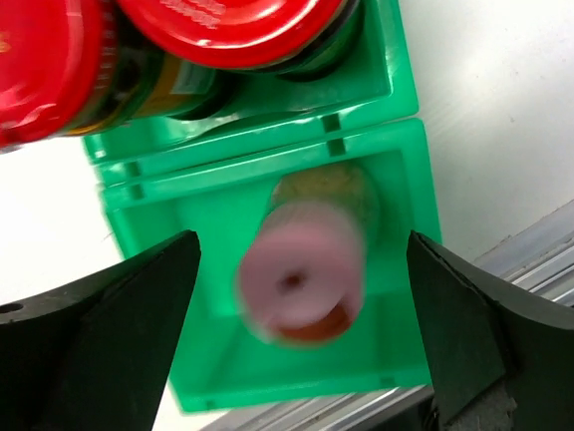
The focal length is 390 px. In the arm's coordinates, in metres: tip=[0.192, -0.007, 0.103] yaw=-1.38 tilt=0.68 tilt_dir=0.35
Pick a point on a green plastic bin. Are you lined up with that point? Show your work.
Green plastic bin: pixel (224, 368)
Spot straight below the gripper: (302, 241)
Offset right in the image ≈ -0.051 m
Offset up in the image ≈ -0.090 m
Image right, in the arm's axes = (cos(yaw), sin(yaw)) = (cos(-1.38), sin(-1.38)) = (0.190, -0.982)
Image up, in the arm's axes = (-sin(yaw), cos(yaw)) = (0.982, 0.190)
Move = offset right × image right + offset up × image up = -0.051 × (0.190, -0.982) + (-0.090) × (0.982, 0.190) = (-0.098, 0.033) m
Target = tip + move = (0.192, -0.007) + (-0.098, 0.033) = (0.094, 0.026) m
Distance to move = √((-0.098)² + 0.033²) = 0.103 m
Lined up (within 0.02 m)? 0.103 ≥ 0.02, so no
